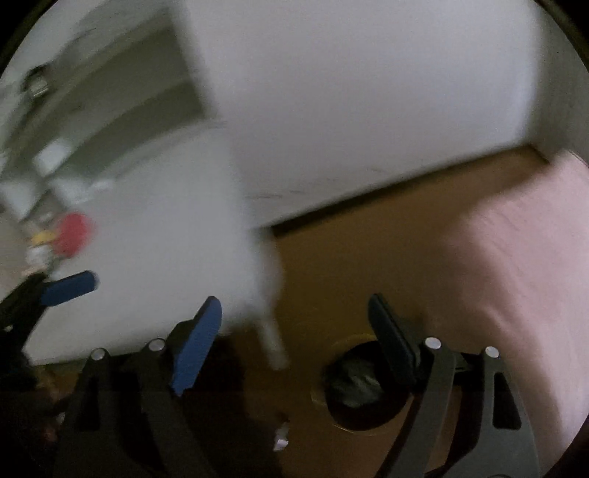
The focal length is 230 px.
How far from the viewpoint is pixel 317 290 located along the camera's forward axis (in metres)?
0.788

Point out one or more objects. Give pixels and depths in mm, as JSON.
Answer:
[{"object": "brown floor", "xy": [349, 250], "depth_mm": 869}]

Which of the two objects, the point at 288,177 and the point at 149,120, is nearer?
the point at 149,120

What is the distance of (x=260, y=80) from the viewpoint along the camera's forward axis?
0.497 meters

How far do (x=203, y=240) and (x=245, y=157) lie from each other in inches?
21.09

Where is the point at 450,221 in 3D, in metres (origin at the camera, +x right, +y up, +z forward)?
(0.709, 0.093, 0.863)

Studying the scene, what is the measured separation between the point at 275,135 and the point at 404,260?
0.642m

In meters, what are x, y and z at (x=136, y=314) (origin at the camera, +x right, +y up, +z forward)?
(-0.154, -0.071, 0.170)

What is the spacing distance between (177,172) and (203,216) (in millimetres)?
135

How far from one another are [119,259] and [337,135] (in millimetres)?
732

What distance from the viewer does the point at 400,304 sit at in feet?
2.271

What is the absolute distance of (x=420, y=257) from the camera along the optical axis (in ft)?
2.588

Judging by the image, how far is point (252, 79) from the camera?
0.483 m

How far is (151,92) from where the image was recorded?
0.318 m

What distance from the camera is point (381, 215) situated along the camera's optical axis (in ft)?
3.113

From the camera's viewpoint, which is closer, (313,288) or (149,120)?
(149,120)

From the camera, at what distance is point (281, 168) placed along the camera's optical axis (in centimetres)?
74.7

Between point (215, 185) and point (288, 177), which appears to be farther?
point (288, 177)
